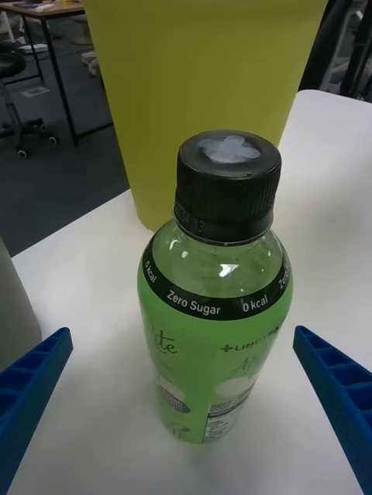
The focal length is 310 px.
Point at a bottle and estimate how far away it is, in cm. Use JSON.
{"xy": [212, 296], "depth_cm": 9.8}
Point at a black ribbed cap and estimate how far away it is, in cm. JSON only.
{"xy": [218, 186], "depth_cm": 7.9}
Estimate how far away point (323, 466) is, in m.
0.204
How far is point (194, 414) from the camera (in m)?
0.161
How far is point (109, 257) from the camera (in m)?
0.339
